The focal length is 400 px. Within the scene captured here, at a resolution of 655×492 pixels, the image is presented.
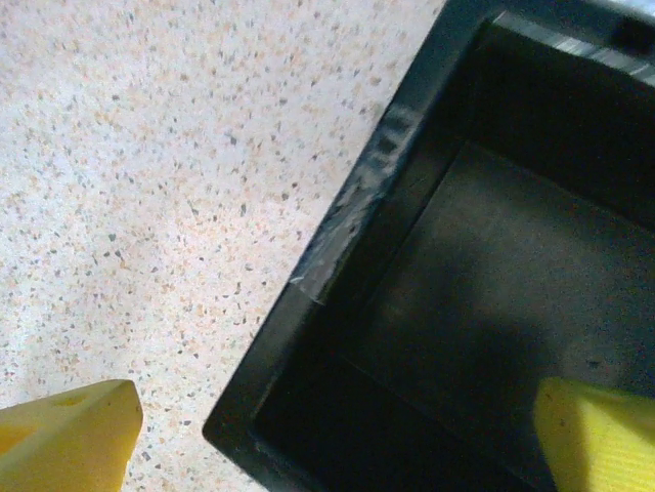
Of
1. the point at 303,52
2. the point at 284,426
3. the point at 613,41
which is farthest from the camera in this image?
the point at 303,52

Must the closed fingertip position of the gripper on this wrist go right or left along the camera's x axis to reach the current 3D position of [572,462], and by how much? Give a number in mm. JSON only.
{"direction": "right", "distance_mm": 48}

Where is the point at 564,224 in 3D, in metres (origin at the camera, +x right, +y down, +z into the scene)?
(0.085, -0.009, 0.144)

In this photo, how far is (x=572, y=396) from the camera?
0.079m

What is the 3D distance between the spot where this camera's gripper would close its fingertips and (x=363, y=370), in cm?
6.9

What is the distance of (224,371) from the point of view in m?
0.177

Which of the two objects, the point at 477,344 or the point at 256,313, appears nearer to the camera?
the point at 477,344

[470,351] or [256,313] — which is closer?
[470,351]

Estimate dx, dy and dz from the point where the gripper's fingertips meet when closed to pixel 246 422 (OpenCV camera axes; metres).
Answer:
(-0.020, 0.004, -0.003)

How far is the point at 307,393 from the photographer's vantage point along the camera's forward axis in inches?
4.68

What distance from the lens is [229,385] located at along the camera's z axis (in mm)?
91

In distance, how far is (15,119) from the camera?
215 mm

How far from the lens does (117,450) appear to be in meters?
0.085

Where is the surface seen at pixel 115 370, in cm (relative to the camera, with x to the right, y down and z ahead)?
(-10.3, 5.8, 19.2)

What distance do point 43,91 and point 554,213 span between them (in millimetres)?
253

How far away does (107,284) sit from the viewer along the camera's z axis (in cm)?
19.5

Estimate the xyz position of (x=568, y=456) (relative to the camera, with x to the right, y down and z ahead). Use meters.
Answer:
(0.049, 0.042, 0.081)

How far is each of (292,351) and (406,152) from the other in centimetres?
4.9

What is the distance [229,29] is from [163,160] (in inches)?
2.68

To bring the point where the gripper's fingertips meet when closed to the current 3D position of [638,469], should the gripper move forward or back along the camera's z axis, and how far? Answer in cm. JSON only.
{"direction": "back", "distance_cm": 2.9}

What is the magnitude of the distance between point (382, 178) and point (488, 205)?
83mm

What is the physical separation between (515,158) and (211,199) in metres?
0.127

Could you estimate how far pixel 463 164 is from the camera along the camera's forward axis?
153mm

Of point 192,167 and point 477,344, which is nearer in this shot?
point 477,344

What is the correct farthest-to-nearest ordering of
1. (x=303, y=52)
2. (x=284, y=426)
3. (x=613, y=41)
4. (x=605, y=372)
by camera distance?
1. (x=303, y=52)
2. (x=605, y=372)
3. (x=284, y=426)
4. (x=613, y=41)

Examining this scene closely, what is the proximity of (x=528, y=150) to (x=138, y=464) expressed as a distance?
0.698 feet

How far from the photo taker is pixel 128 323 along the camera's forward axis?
0.191m
